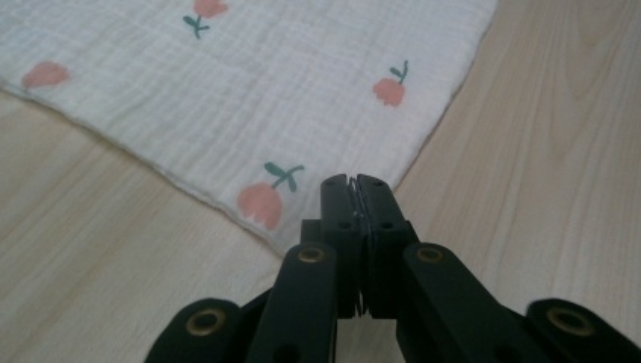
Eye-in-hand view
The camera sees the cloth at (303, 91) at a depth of 14 centimeters.
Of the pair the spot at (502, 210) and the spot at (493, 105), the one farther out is the spot at (493, 105).
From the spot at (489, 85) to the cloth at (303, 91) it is 9 centimeters.
